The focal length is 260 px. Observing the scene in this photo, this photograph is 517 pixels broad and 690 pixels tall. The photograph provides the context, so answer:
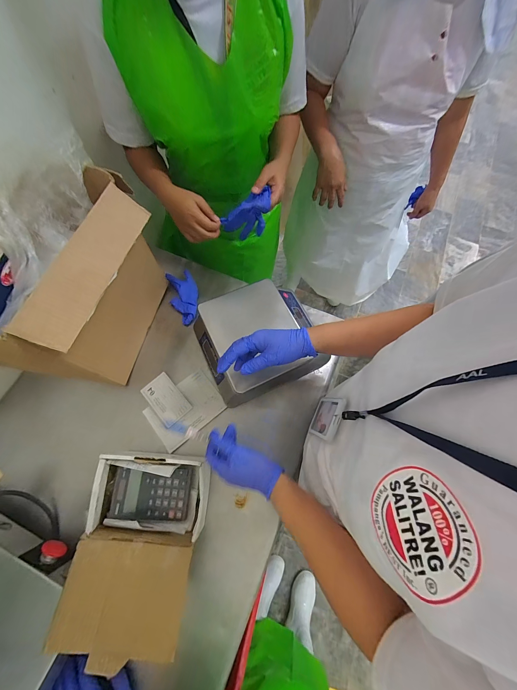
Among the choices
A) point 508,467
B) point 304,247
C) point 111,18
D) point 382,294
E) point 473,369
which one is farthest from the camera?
point 382,294

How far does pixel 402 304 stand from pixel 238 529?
152.1 cm

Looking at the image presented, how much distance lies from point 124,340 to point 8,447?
1.071 ft

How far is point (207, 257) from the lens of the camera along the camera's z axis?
36.23 inches

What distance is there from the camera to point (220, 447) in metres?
0.433

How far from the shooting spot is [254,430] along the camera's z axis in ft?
2.001

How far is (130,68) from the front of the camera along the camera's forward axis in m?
0.456

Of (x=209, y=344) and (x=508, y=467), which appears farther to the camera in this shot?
(x=209, y=344)

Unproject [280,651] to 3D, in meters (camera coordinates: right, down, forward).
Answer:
(0.067, 0.927, 0.797)

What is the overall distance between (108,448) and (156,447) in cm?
11.9

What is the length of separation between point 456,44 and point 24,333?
0.931m

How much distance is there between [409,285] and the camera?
1.605 meters

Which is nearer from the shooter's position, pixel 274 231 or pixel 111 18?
pixel 111 18

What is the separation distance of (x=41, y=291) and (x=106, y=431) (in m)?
0.380

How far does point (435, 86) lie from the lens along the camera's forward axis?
0.580 m

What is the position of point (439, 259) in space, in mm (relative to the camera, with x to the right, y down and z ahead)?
(1141, -538, 1661)

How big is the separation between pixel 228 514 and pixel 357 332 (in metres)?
0.476

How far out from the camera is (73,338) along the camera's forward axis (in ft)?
1.290

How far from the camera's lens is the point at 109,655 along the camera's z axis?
15.35 inches

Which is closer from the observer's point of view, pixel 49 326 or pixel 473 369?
pixel 473 369

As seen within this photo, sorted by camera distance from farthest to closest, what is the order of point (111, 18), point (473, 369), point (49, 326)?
1. point (111, 18)
2. point (49, 326)
3. point (473, 369)

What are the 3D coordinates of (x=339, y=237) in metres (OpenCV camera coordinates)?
(0.300, -0.399, 0.979)

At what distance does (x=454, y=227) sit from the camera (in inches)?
69.75
